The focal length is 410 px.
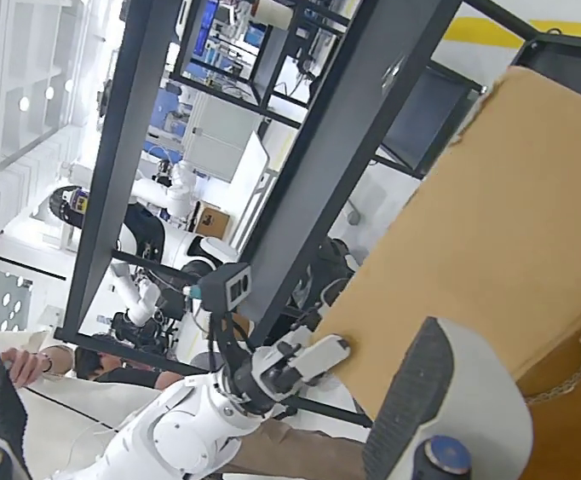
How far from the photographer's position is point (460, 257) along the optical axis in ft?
0.92

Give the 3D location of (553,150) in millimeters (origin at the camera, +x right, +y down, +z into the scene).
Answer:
(141, -47, 247)

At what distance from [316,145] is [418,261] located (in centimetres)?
47.2

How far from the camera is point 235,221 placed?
153.9cm

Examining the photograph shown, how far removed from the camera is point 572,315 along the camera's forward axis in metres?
0.22

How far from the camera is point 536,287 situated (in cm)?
24.1

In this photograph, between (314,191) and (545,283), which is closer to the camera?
(545,283)

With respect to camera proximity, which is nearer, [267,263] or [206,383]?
[206,383]

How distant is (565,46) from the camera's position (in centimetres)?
79.0

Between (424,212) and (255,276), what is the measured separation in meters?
0.52

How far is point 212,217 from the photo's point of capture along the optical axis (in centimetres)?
155.9

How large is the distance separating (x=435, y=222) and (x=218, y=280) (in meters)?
0.19

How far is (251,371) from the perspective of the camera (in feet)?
1.25

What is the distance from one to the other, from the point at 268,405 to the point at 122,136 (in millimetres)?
394

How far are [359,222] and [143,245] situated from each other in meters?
0.90

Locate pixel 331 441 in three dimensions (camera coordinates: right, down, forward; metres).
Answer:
(0.108, 0.519, 1.022)

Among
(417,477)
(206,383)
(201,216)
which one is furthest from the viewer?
(201,216)

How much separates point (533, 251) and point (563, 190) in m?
0.04

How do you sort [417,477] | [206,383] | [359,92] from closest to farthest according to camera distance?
[417,477] → [206,383] → [359,92]

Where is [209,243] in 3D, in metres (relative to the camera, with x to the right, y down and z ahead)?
(-0.283, 0.020, 1.425)

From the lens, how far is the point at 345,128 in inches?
25.23

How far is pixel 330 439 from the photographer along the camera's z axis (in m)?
1.03

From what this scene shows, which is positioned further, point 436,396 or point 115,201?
point 115,201
